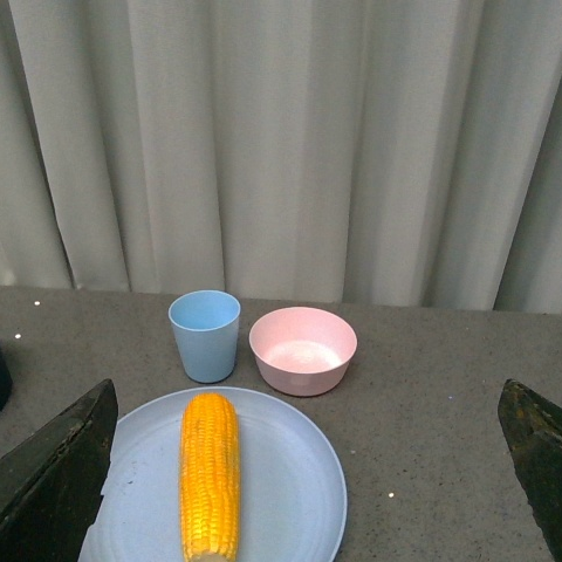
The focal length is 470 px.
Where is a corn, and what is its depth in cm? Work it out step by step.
Position in the image: (210, 474)
Edges: (179, 477), (240, 477)
Span in the image = 240 - 179 = 61 px
True span ≈ 4.9 cm
Depth = focal length · true span / span in the image = 470 · 4.9 / 61 = 37.8 cm
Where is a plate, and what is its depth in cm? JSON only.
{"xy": [289, 492], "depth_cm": 39.9}
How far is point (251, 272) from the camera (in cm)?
67.1
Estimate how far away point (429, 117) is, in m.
0.54
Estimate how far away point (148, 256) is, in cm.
67.5
